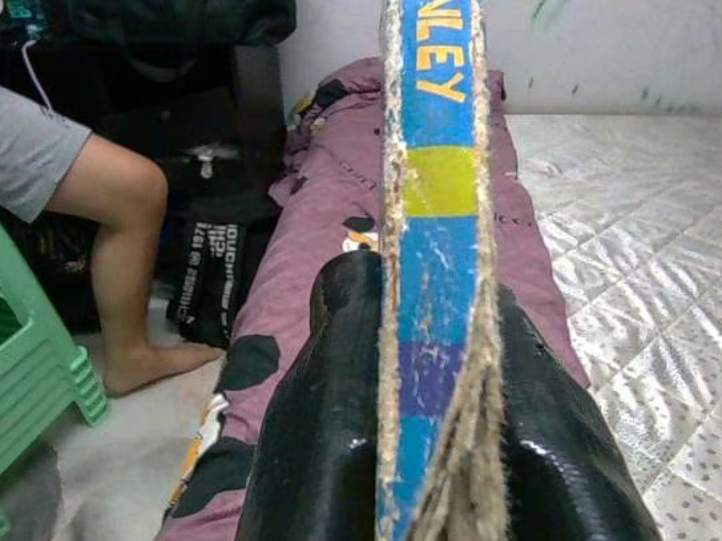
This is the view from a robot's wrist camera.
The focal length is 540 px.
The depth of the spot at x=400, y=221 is 0.064 m.
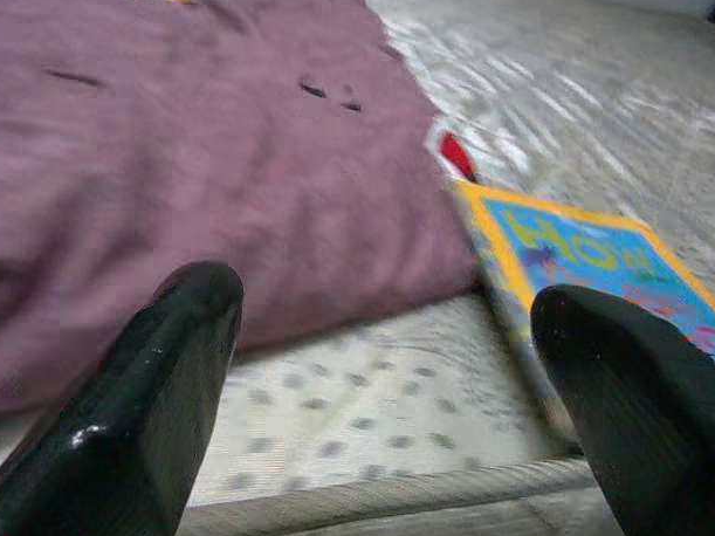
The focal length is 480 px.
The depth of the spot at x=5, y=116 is 0.273 m.
